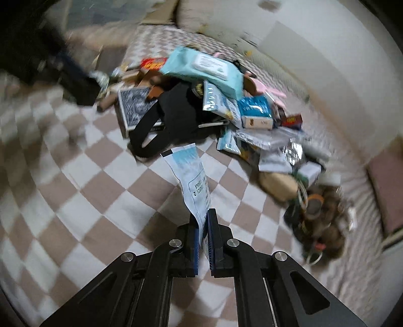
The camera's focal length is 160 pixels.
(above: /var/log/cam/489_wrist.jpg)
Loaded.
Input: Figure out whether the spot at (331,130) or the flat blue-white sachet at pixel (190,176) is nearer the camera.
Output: The flat blue-white sachet at pixel (190,176)
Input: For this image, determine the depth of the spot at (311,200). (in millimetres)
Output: 212 millimetres
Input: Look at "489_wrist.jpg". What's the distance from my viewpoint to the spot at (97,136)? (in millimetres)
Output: 169 millimetres
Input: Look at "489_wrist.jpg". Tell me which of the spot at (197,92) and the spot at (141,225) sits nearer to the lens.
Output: The spot at (141,225)
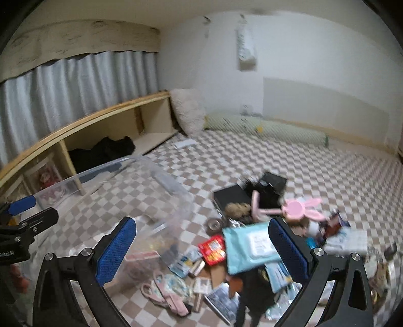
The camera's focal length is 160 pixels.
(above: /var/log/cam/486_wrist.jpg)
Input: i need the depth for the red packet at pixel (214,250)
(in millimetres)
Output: 322 millimetres
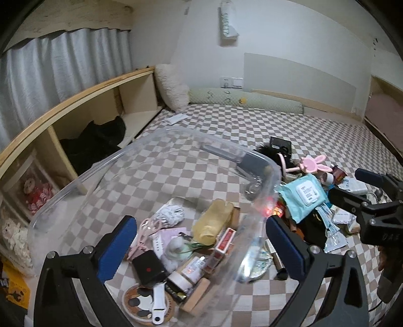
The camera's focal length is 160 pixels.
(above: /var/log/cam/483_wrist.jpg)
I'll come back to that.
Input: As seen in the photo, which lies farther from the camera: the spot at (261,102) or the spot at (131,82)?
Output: The spot at (261,102)
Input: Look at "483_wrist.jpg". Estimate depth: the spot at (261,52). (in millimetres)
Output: 810 millimetres
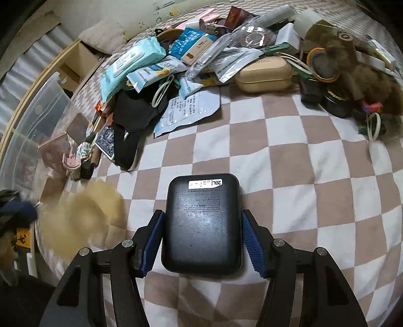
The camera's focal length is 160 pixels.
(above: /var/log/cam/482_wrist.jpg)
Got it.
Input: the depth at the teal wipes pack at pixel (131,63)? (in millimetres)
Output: 199 millimetres
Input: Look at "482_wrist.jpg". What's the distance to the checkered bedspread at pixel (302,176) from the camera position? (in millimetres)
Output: 112 millimetres
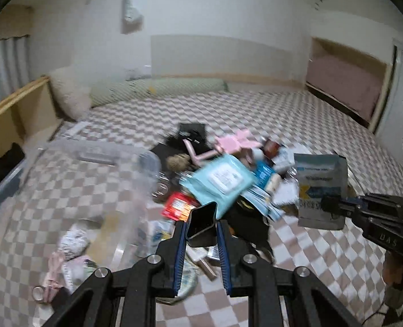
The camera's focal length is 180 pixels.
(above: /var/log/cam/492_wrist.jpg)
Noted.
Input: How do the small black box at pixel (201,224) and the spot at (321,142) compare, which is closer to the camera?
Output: The small black box at pixel (201,224)
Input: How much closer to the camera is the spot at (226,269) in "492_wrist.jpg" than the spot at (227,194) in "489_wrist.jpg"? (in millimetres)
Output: 131 millimetres
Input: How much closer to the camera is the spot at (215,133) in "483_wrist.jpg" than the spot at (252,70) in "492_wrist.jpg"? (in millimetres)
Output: 492 millimetres
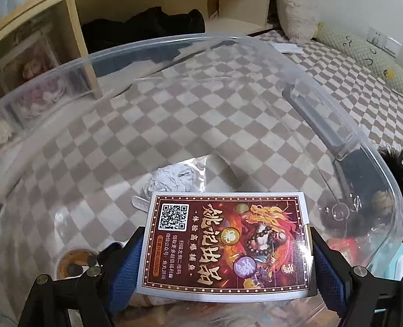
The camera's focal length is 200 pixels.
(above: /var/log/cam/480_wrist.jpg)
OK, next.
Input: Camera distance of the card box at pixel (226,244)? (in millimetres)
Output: 91 millimetres
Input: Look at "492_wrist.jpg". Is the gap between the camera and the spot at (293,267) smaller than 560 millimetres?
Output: Yes
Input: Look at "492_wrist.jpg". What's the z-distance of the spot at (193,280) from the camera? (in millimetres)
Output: 250 millimetres
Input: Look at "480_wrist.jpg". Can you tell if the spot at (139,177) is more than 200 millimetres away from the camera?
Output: Yes
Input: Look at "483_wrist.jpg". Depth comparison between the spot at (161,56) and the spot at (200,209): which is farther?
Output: The spot at (161,56)
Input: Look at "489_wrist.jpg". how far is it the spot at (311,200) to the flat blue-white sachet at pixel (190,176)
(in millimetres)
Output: 229 millimetres
